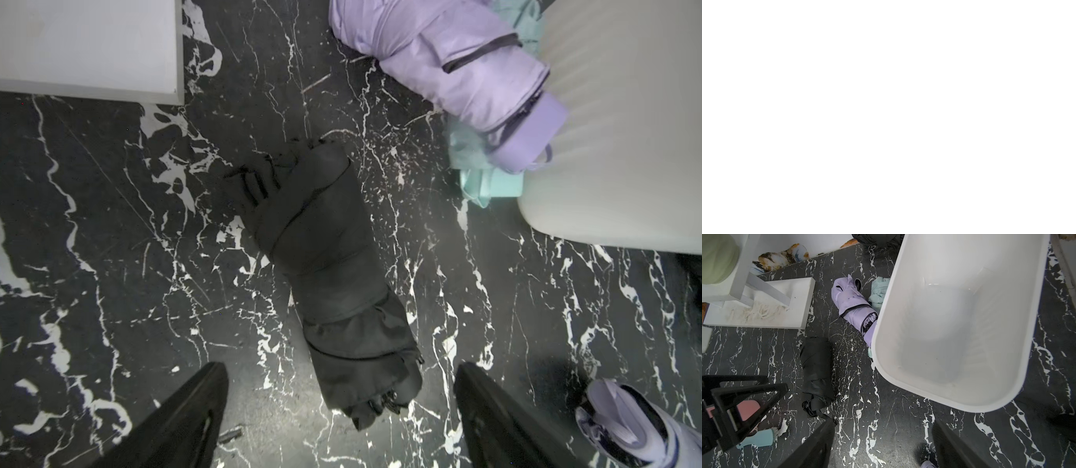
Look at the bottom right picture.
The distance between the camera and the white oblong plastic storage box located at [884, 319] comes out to 18.8 cm.
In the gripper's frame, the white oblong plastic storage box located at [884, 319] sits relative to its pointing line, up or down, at 4.4 cm up.
